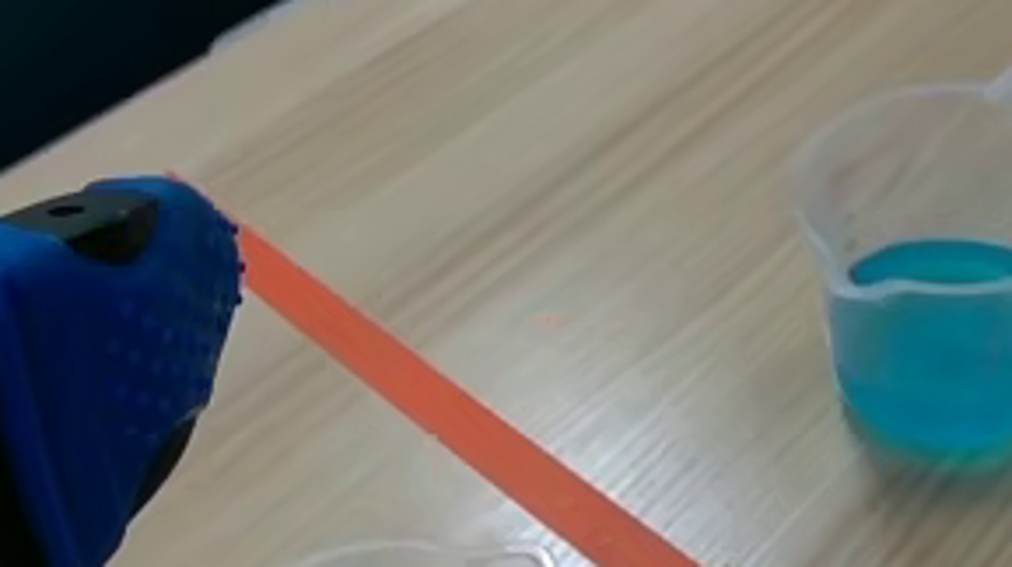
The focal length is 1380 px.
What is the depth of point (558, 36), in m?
0.65
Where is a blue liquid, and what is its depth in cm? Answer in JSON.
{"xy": [954, 379], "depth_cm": 41.2}
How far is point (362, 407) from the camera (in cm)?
48.5
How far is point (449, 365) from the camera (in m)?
0.49
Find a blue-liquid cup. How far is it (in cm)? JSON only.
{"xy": [961, 204], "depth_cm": 46.4}
